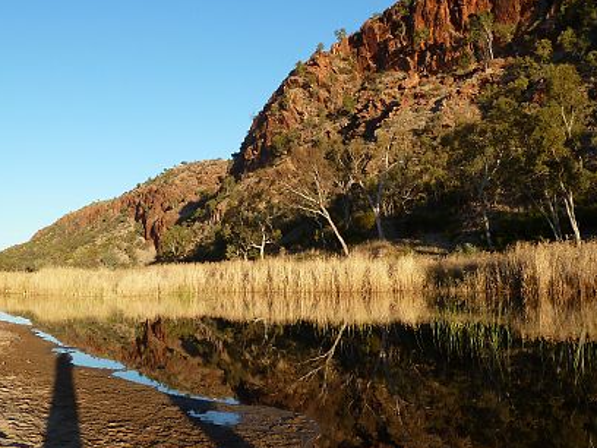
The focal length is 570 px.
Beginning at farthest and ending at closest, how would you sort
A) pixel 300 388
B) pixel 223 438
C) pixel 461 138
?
1. pixel 461 138
2. pixel 300 388
3. pixel 223 438

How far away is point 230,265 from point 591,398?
2319 cm

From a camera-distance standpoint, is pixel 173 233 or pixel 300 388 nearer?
pixel 300 388

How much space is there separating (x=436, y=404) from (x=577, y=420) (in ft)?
6.02

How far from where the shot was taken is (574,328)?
50.2 ft

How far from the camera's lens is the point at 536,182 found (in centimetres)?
3296

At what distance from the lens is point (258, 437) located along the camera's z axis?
7329 millimetres

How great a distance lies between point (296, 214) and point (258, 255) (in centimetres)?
739

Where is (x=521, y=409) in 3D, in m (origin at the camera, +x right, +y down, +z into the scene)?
(3.17, 2.64, 8.51)

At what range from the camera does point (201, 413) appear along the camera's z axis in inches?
339

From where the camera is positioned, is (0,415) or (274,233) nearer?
(0,415)

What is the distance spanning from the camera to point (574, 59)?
2585 inches

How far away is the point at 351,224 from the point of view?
49915mm

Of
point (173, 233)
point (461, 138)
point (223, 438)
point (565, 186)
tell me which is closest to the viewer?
point (223, 438)

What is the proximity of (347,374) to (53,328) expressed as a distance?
1421 centimetres

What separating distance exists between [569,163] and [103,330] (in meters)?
24.4

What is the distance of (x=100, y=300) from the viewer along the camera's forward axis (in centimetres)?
3296

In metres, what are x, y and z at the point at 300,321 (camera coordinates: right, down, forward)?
(0.04, 3.43, 20.18)

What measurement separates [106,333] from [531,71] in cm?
6152

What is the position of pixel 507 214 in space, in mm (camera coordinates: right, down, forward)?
(14651, -716, 41504)

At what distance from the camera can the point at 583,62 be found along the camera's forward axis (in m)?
61.4

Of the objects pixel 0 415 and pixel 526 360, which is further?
pixel 526 360

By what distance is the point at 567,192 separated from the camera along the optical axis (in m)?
31.2
